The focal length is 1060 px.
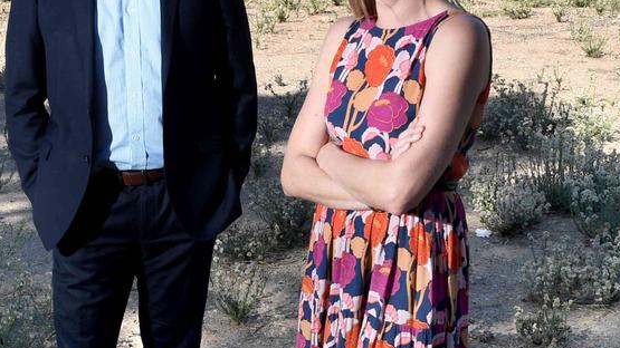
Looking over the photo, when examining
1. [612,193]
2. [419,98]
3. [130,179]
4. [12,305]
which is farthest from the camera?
[612,193]

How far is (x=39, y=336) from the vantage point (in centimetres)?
485

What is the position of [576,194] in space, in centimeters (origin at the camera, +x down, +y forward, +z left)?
(12, 631, -157)

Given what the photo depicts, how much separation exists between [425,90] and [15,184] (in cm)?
489

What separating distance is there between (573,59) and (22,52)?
799 centimetres

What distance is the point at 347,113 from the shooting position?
2.68 meters

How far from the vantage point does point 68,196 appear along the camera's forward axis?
2.95 metres

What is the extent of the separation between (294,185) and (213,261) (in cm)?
317

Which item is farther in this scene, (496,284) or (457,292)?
(496,284)

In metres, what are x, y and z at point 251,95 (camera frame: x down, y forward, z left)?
(-0.25, 3.34, 0.18)

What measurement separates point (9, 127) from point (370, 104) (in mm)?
1184

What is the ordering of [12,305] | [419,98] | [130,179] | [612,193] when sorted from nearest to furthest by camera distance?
[419,98]
[130,179]
[12,305]
[612,193]

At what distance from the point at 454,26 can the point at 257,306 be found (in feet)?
10.2

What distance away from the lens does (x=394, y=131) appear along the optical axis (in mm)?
2585

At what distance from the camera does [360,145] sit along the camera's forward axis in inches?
104

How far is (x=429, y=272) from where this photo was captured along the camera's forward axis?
2.58m

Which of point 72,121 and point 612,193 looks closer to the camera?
point 72,121

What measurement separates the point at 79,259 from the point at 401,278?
0.99 meters

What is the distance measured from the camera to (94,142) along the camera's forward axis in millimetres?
2981

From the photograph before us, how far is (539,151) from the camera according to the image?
749 cm

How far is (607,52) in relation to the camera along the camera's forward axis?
10.5m

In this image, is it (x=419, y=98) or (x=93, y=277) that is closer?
(x=419, y=98)

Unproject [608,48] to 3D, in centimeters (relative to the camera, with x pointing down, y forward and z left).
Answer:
(-126, 1072, -299)
